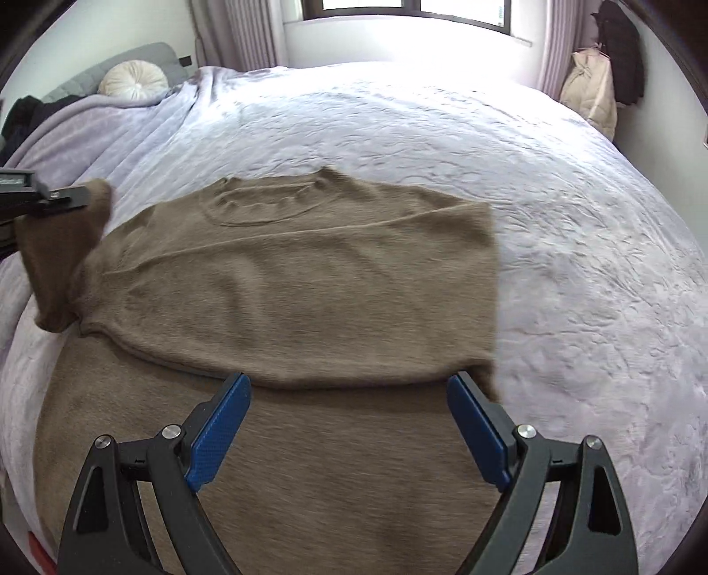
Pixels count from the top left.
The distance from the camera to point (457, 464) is 4.4 inches.
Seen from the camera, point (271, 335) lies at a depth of 6.5 inches.
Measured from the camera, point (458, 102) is 17.2 inches away.
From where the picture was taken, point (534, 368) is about 5.4 inches away.
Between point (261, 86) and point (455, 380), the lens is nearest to point (455, 380).
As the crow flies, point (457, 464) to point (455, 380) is 2.1 inches.
